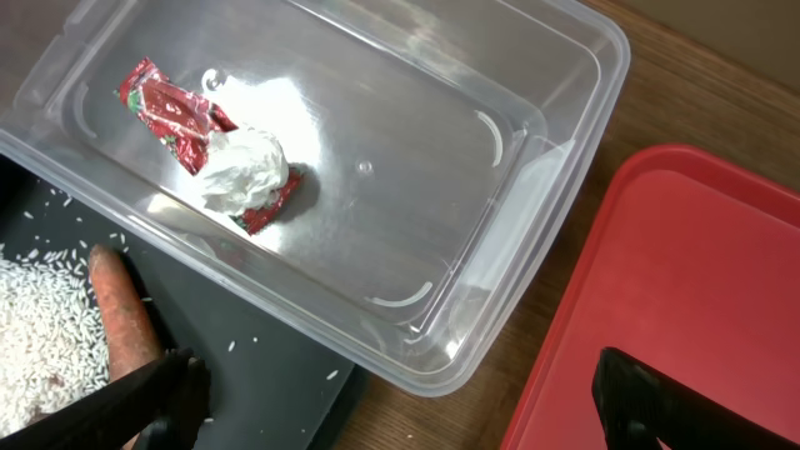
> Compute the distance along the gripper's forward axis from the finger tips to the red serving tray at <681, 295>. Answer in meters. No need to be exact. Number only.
0.15
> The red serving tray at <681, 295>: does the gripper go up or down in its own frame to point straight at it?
down
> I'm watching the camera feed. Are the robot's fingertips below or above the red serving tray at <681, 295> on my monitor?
below
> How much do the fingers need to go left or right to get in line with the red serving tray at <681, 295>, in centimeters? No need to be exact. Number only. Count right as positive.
19
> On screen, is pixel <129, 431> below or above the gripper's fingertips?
below
